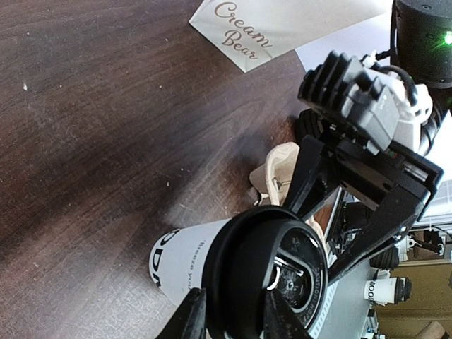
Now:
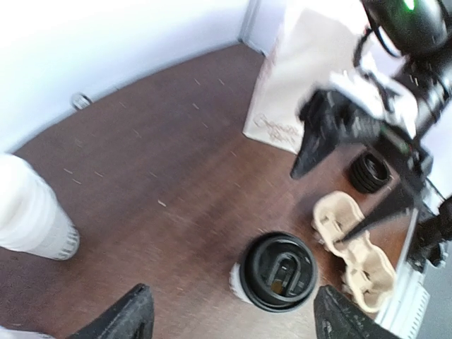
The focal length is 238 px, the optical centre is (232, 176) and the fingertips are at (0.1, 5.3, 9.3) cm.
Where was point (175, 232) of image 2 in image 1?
[36, 146]
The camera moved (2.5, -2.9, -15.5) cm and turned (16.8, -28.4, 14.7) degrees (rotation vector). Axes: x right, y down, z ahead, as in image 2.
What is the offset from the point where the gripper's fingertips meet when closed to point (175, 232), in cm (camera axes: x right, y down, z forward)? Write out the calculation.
Match in image 1: (36, 146)
Lens distortion: too large to triangulate
Depth by eye: about 33.9 cm
Right of the camera: about -8.4 cm
Down from the camera: about 8.2 cm
Offset = (right, down, depth) - fingertips = (-8.4, 8.2, 33.9) - (0.1, 5.3, 9.3) = (-8.5, 2.9, 24.6) cm
Is that point where the fingertips would close? no
